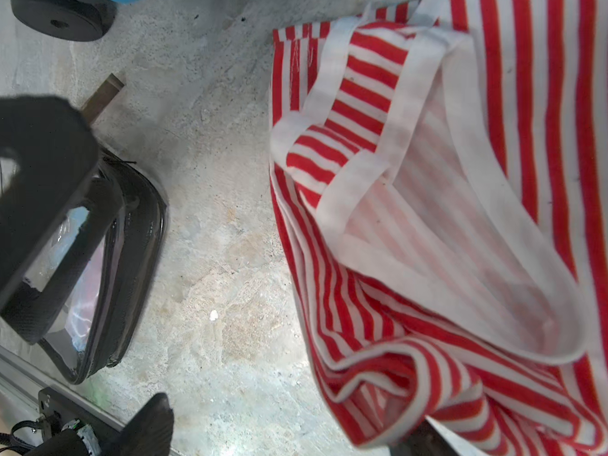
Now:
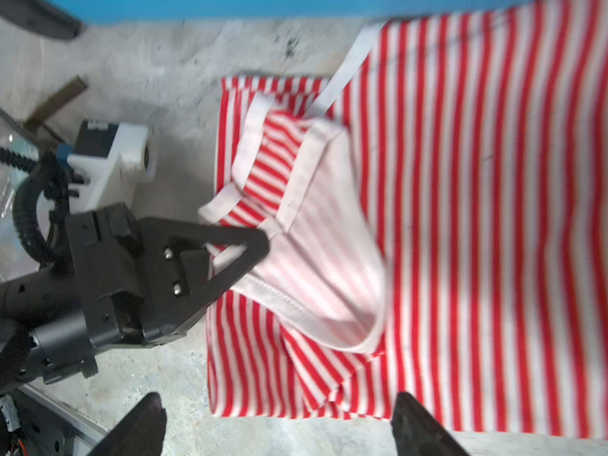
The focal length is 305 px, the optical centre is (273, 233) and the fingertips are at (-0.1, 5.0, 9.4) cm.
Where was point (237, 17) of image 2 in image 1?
out of view
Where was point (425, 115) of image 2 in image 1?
[597, 2]
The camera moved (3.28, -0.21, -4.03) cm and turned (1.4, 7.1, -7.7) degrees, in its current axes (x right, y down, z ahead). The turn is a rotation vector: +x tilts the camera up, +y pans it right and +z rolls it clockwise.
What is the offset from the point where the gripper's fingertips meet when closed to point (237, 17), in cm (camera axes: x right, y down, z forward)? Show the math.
Match in image 1: out of view, so can't triangulate
Depth ~ 21.0 cm
Right of the camera ~ -2.4 cm
Down from the camera ~ -13.9 cm
From the fingertips = (right, down, depth) - fingertips = (-2.4, -13.9, 21.0) - (-0.1, 5.0, 9.4) = (-2.3, -18.9, 11.6) cm
Would the fingertips close on that exact spot? no
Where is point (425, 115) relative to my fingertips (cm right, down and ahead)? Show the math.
Match in image 1: (597, 2)
Lens distortion: small
With the camera's turn undone = (597, 2) rotated by (-1.4, -7.1, 7.7) degrees = (544, 76)
Shift in x = 544 - 425 = 119 px
Pixels from centre = 544 - 273 = 271 px
Depth = (focal length * move right - pixels from centre * move ahead) / shift = (305 * 3.28 - 271 * (-4.03)) / 119 = (1000.4 - (-1092.13)) / 119 = 2092.53 / 119 = 17.6 cm
Right of the camera ~ 8.9 cm
Down from the camera ~ -6.4 cm
From the fingertips = (right, down, depth) - fingertips = (8.9, -6.4, 17.6) - (-0.1, 5.0, 9.4) = (9.0, -11.4, 8.2) cm
Would the fingertips close on that exact spot? no
